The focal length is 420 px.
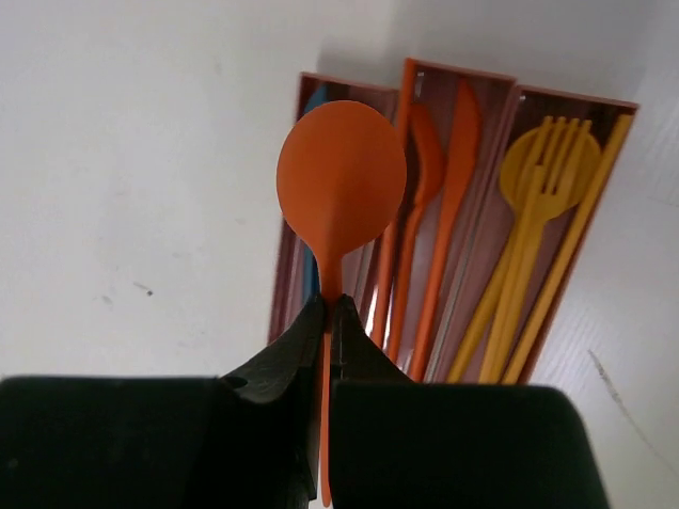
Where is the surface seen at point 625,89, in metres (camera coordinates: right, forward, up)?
(0.122, 0.174, 0.071)

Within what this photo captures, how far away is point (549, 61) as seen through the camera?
17.9 cm

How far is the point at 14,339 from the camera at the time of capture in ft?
1.196

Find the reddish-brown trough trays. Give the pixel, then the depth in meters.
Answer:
(573, 98), 0.166 meters

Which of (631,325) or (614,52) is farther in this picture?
(631,325)

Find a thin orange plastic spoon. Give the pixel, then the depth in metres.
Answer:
(341,175), 0.123 metres

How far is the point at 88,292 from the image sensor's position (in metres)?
0.317

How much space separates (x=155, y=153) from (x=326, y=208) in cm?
17.6

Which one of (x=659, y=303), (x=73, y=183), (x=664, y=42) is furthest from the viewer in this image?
(x=73, y=183)

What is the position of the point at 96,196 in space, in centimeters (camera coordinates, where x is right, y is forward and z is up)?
(-16.3, 28.3, 3.9)

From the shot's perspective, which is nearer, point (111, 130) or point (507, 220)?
point (507, 220)

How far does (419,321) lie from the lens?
0.237 metres

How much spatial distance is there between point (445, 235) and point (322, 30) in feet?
0.387

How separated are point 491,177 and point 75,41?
250 mm

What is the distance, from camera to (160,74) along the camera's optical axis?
0.780 ft

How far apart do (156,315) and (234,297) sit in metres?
0.070

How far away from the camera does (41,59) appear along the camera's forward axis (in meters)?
0.259

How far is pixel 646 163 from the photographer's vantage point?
0.595ft

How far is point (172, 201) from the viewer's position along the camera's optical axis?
0.870ft
